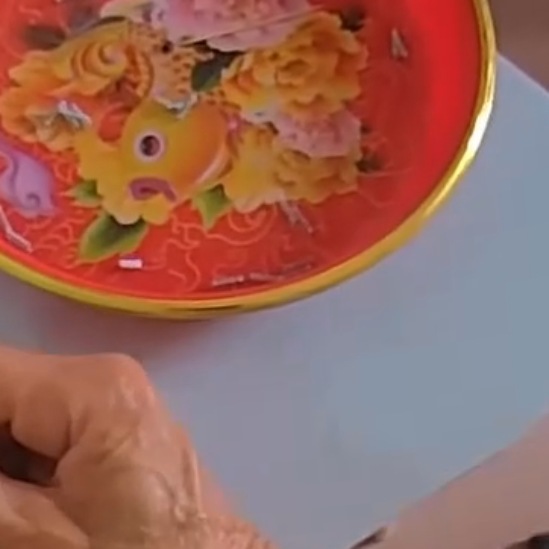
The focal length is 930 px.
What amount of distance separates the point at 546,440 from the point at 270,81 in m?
0.850

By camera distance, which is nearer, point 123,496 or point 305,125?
point 123,496

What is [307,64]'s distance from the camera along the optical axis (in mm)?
381

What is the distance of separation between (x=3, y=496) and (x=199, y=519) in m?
0.051

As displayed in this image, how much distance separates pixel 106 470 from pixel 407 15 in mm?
239

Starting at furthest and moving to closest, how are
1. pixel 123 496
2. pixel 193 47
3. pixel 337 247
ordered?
pixel 193 47 → pixel 337 247 → pixel 123 496

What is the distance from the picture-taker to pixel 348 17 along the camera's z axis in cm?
39.1

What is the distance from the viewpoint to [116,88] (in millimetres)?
366

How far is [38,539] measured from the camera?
0.729ft

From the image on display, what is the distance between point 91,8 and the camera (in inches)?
15.10

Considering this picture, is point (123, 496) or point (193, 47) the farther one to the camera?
point (193, 47)

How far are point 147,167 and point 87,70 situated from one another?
0.166 feet

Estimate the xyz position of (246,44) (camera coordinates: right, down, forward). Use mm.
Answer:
(-12, -90, 382)

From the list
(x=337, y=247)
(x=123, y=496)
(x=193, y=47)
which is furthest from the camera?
(x=193, y=47)

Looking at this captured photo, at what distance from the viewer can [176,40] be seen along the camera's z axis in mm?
380

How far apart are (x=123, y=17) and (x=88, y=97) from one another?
4.1 centimetres

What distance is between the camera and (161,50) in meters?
0.376

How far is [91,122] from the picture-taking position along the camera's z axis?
1.171 ft

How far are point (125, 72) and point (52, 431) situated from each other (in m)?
0.179

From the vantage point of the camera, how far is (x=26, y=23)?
0.378m

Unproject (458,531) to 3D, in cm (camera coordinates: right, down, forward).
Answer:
(20.1, 28.2, 102.0)

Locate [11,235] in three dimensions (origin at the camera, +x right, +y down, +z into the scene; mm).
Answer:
(-95, -14, 332)
